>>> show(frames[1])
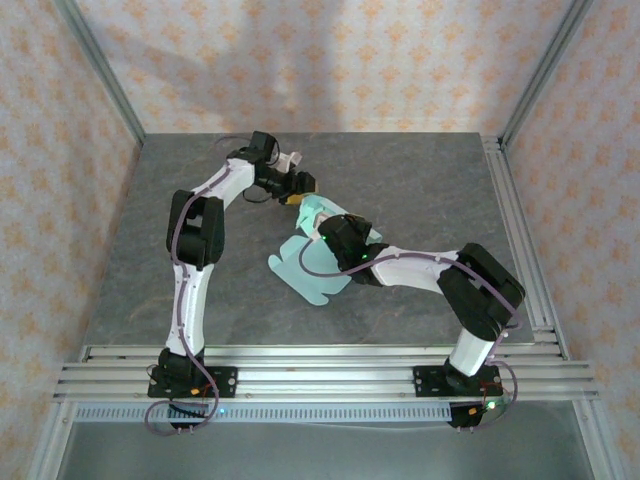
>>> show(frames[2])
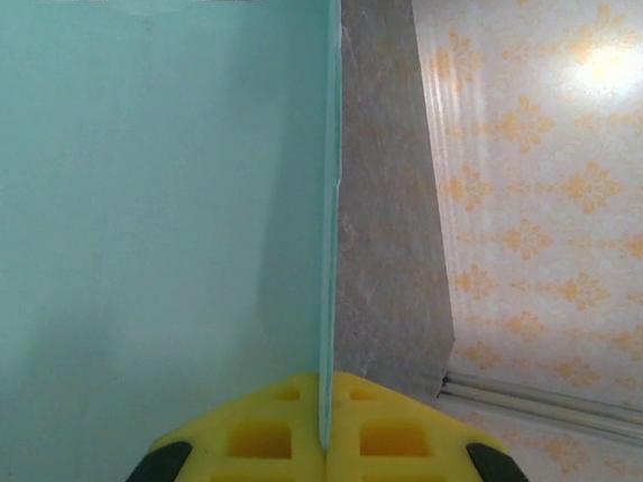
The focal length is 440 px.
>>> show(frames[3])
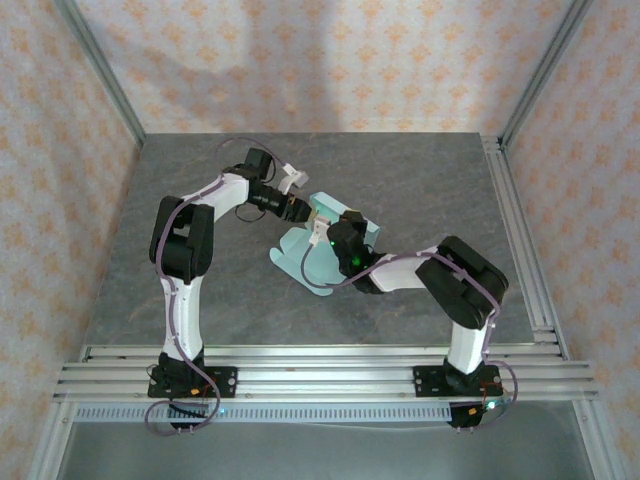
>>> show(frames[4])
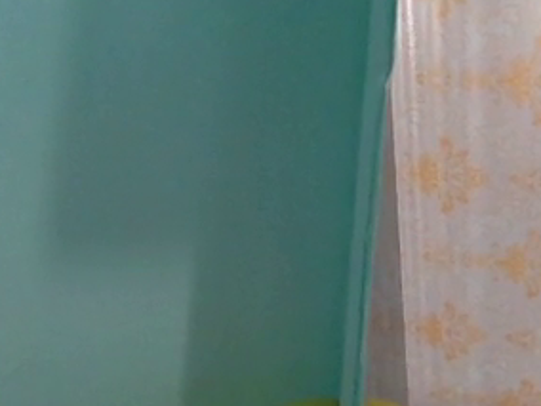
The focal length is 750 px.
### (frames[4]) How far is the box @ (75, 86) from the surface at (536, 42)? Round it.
37cm

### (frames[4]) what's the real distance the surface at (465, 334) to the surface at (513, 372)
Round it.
5cm

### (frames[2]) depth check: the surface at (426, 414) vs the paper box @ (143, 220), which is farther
the paper box @ (143, 220)

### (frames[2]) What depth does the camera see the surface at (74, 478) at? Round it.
13cm

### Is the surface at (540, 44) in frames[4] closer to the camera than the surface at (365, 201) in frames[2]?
no

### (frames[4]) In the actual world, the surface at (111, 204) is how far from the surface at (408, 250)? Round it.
45cm

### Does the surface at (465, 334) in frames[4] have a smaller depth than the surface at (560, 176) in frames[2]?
no

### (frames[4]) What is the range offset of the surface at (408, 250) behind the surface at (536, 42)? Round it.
12cm

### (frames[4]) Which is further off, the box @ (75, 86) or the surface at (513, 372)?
the surface at (513, 372)

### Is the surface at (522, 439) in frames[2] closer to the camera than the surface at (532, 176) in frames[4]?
no

